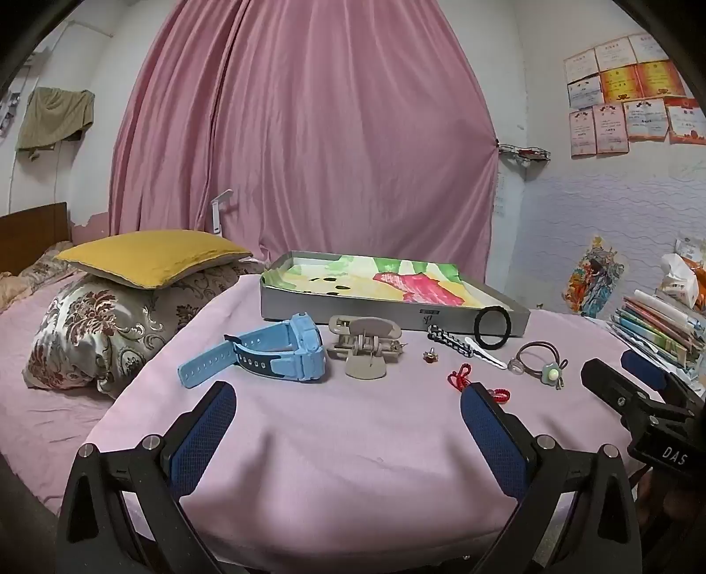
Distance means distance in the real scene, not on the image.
A straight line from pixel (157, 376) to pixel (244, 312) would be 0.14 metres long.
As far as I can tell, pixel (266, 260) is 1.43 metres from the camera.
Seen from the camera, of pixel (336, 527) and pixel (244, 312) the further one is pixel (244, 312).
The range from the camera to pixel (346, 204) is 1.33 metres.
From where the picture was taken, pixel (157, 376) is about 0.16 metres away.
Between pixel (571, 316) and pixel (372, 247), the object deeper in the scene is pixel (372, 247).
Taking depth into account, pixel (346, 204) and pixel (372, 247) are 0.27 metres apart.
